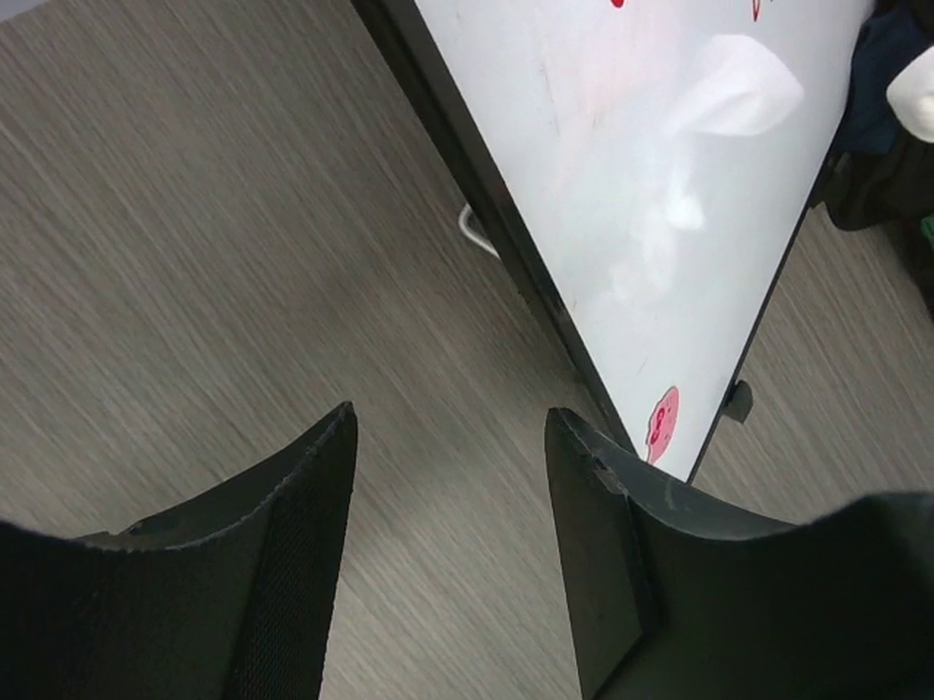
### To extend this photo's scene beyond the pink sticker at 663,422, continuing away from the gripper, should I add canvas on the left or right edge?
right

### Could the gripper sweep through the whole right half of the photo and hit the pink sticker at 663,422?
yes

